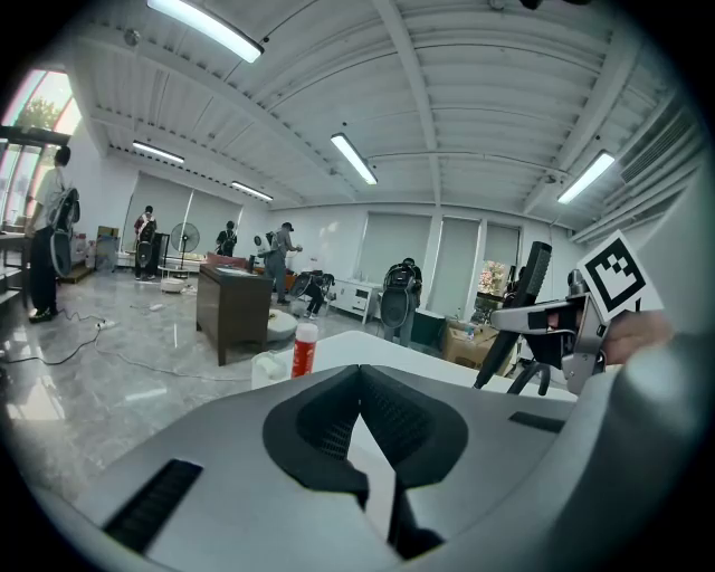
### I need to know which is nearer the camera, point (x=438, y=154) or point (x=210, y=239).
point (x=438, y=154)

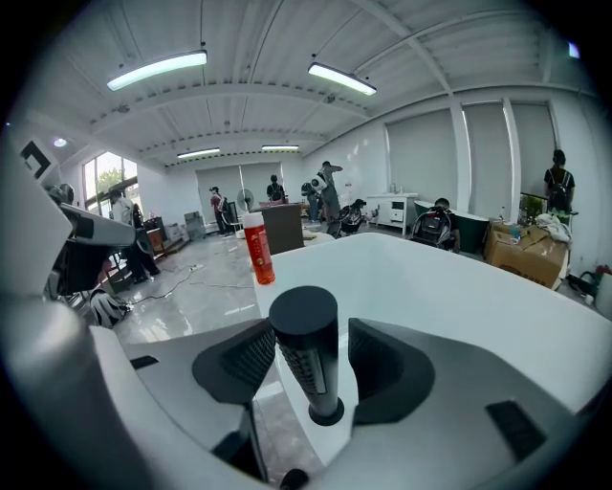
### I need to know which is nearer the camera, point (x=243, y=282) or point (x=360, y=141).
point (x=243, y=282)

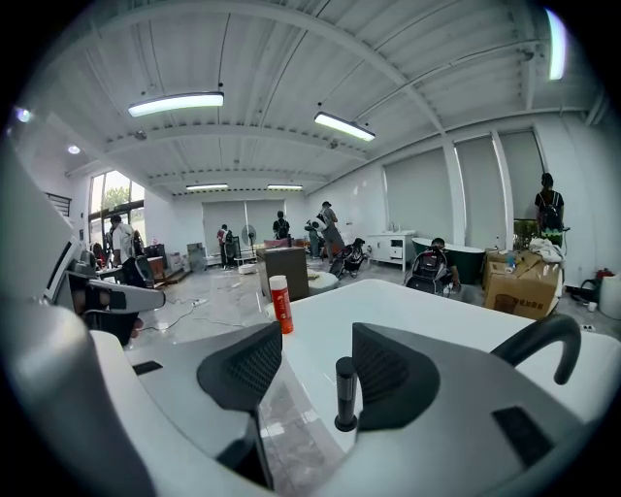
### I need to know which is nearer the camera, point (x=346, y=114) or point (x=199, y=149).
point (x=346, y=114)

